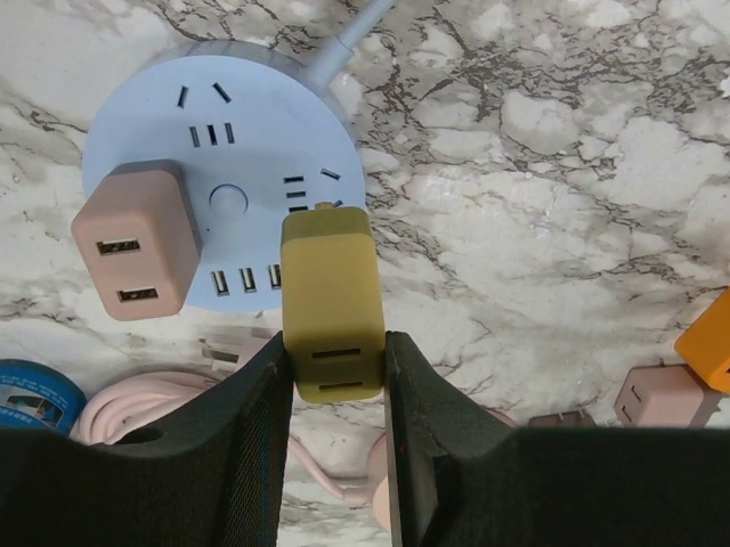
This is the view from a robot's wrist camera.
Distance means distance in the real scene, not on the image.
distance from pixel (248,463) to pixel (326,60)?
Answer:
about 5.7 inches
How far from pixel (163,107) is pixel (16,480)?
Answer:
about 6.4 inches
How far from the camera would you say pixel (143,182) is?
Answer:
about 6.4 inches
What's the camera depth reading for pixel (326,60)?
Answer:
about 7.1 inches
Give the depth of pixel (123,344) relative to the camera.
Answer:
about 10.4 inches
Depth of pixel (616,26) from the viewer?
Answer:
about 7.8 inches
